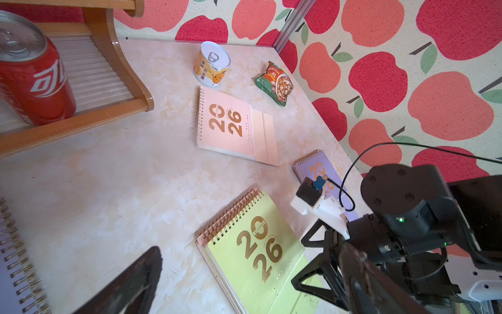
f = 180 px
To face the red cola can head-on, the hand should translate 0.21 m left and 0.08 m up.
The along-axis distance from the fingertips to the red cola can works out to 0.13 m.
